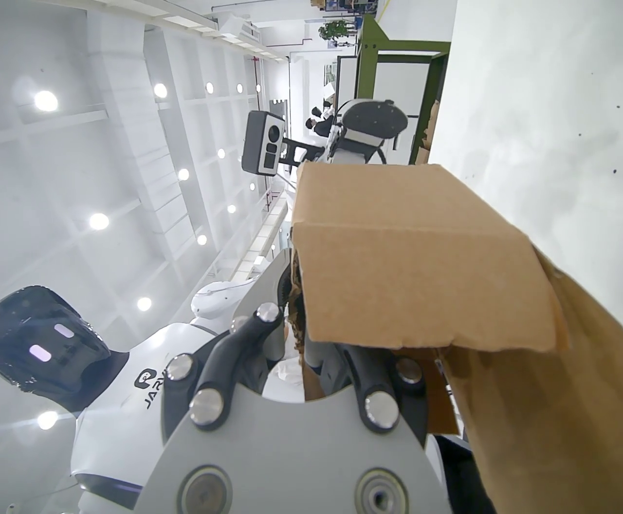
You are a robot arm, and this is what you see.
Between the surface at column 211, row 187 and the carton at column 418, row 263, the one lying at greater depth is the surface at column 211, row 187.
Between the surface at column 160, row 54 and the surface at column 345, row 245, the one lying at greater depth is the surface at column 160, row 54.
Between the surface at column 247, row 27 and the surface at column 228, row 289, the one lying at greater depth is the surface at column 247, row 27.
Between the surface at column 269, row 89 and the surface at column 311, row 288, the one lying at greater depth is the surface at column 269, row 89.
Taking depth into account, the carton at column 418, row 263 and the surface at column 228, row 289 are 0.6 meters apart.
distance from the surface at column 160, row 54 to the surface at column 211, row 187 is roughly 2.4 meters
